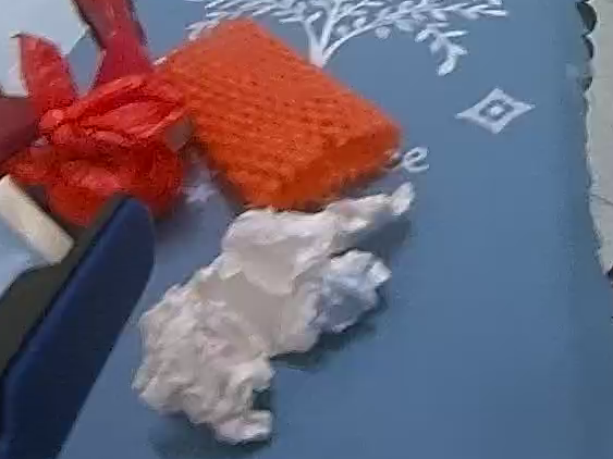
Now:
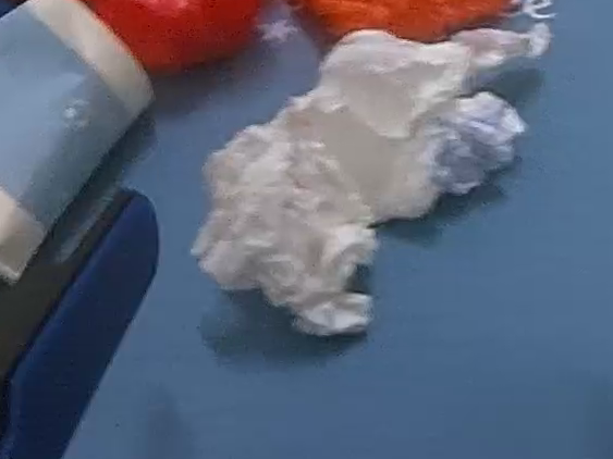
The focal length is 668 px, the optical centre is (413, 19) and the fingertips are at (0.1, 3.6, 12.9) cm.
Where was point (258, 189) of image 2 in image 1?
[176, 341]
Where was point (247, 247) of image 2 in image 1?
[171, 382]
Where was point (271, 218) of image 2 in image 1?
[186, 361]
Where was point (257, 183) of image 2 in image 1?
[175, 336]
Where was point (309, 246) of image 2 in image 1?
[217, 380]
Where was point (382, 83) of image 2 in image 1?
[267, 252]
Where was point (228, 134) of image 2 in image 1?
[154, 296]
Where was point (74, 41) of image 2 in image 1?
[21, 228]
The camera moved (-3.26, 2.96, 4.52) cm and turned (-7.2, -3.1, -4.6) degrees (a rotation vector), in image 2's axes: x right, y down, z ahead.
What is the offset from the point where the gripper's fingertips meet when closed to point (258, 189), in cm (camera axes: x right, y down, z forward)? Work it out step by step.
Same point in image 1: (176, 341)
Lens distortion: too large to triangulate
Depth ≈ 13.7 cm
Right of the camera ≈ -3.3 cm
Down from the camera ≈ 3.6 cm
From the fingertips = (right, down, depth) - fingertips = (-3.3, 3.6, 13.7) - (0.1, 3.6, 12.9) = (-3.4, 0.0, 0.8) cm
Between the fingers? maybe
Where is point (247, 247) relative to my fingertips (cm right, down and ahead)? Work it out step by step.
Same point in image 1: (171, 382)
Lens distortion: too large to triangulate
Depth ≈ 13.3 cm
Right of the camera ≈ -3.5 cm
Down from the camera ≈ 4.8 cm
From the fingertips = (right, down, depth) - fingertips = (-3.5, 4.8, 13.3) - (0.1, 3.6, 12.9) = (-3.6, 1.2, 0.4) cm
Between the fingers? maybe
